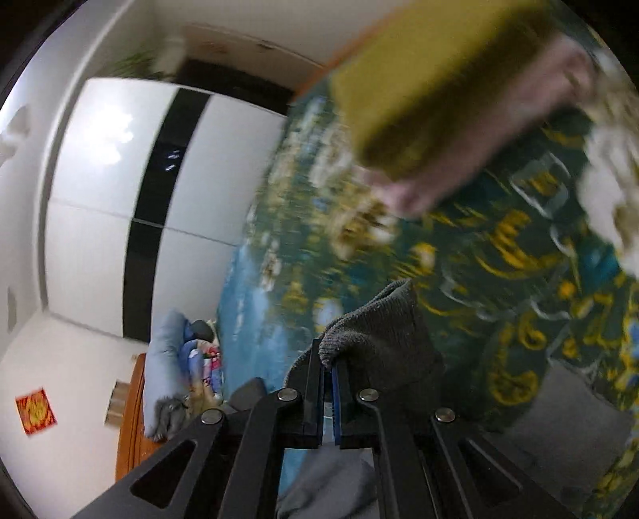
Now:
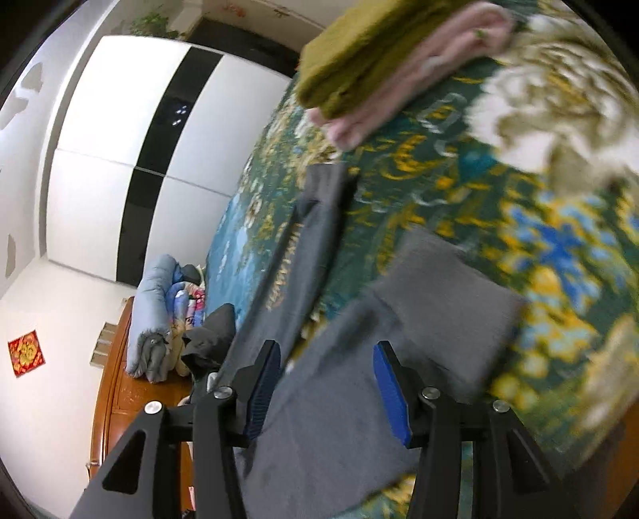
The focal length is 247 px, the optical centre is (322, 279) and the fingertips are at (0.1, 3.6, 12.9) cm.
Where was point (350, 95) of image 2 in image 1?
[424, 149]
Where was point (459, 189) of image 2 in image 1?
[586, 301]
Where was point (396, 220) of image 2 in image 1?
[511, 334]
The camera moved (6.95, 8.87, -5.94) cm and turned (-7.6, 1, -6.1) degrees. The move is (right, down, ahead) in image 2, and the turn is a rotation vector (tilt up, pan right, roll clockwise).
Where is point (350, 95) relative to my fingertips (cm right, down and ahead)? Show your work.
Same point in image 1: (424, 149)
Lens distortion: too large to triangulate
Depth by eye ≈ 22.2 cm
Right of the camera ≈ 3.2 cm
Down from the camera ≈ -21.2 cm
Offset = (right, down, depth) - fingertips = (3.2, -21.2, 22.2) - (0.1, 3.6, 12.9) = (3.1, -24.8, 9.3) cm
Would closing now pinch that exact spot? no
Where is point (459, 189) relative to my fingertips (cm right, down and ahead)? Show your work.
Same point in image 1: (586, 301)
Lens distortion: too large to triangulate
Depth by eye ≈ 15.6 cm
Right of the camera ≈ 10.3 cm
Down from the camera ≈ -6.9 cm
Offset = (right, down, depth) - fingertips = (10.3, -6.9, 15.6) - (0.1, 3.6, 12.9) = (10.2, -10.5, 2.7) cm
Would closing now pinch that exact spot? no
